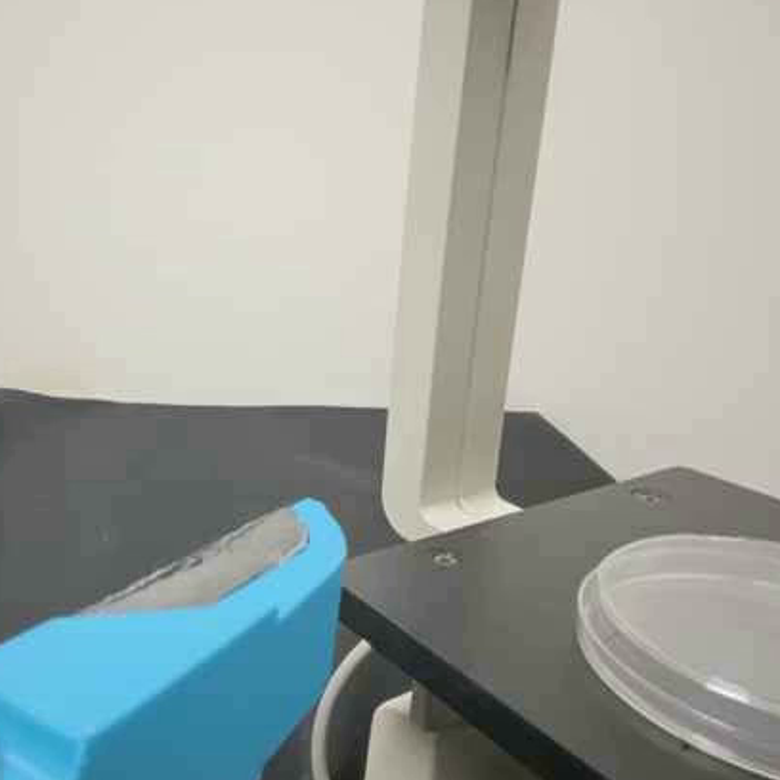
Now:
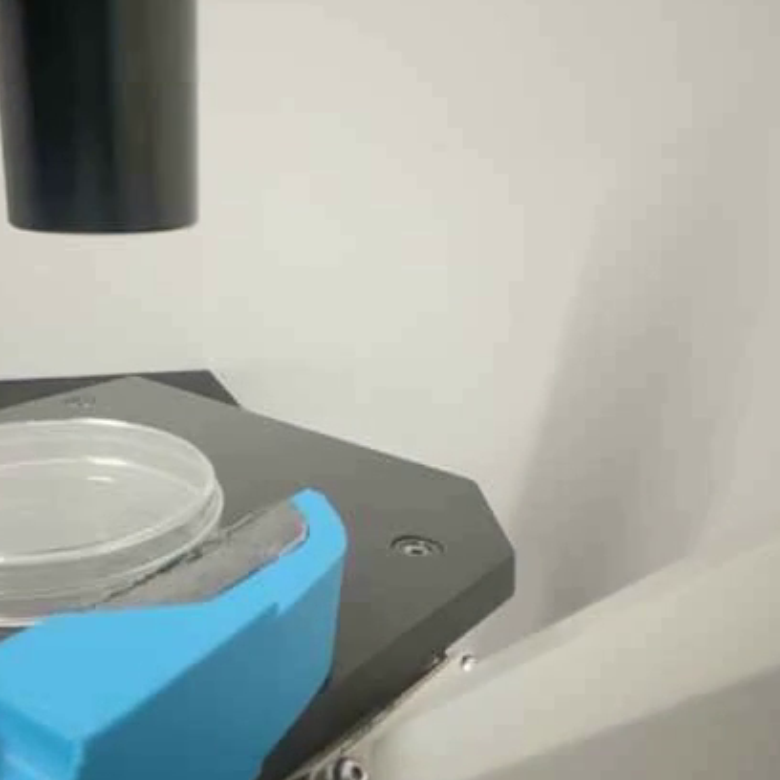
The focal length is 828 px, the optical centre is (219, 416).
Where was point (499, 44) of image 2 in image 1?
out of view
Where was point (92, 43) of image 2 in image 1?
out of view
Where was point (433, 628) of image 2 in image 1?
out of view
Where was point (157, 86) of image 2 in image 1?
out of view
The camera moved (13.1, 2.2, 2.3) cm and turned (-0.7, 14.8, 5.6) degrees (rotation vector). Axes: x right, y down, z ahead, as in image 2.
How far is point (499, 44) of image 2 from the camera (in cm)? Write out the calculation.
Match in image 1: out of view, so can't triangulate
Depth by eye ≈ 76.3 cm
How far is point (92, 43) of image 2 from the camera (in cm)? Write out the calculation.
Match in image 1: out of view, so can't triangulate
Depth by eye ≈ 17.7 cm
